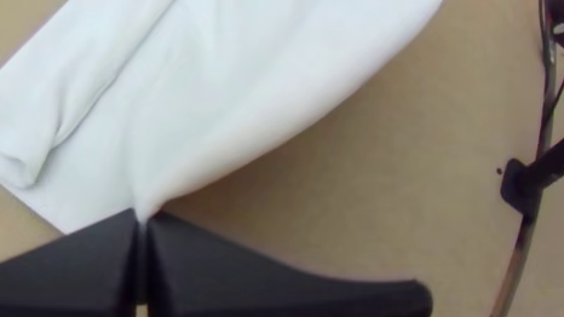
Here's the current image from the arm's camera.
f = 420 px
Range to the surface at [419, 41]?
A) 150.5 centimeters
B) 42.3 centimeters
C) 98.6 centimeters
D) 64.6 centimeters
B)
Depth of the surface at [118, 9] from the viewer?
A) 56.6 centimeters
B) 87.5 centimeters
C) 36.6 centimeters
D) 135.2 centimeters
C)
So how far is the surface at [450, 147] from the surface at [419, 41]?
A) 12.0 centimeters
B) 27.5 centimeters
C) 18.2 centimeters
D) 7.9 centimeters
A)
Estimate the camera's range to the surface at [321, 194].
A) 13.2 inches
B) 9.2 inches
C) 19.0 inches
A)
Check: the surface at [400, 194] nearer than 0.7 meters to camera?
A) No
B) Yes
B)
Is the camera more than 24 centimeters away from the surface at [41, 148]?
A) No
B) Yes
B)
